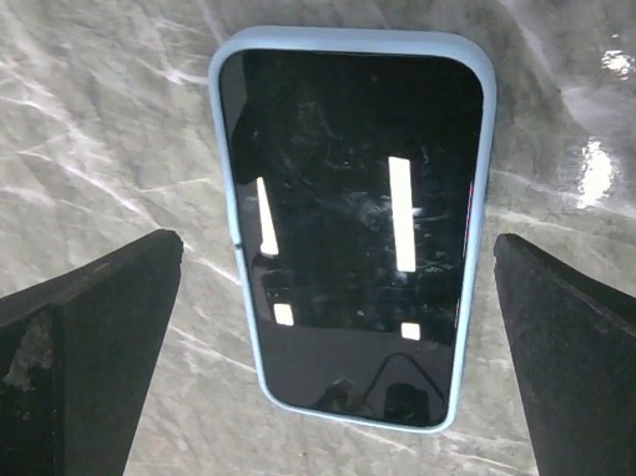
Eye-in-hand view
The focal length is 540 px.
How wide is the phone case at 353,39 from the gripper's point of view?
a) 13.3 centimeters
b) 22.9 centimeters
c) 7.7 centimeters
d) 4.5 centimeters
c)
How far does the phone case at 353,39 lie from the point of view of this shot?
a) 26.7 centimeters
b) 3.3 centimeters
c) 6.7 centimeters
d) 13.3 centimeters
d)
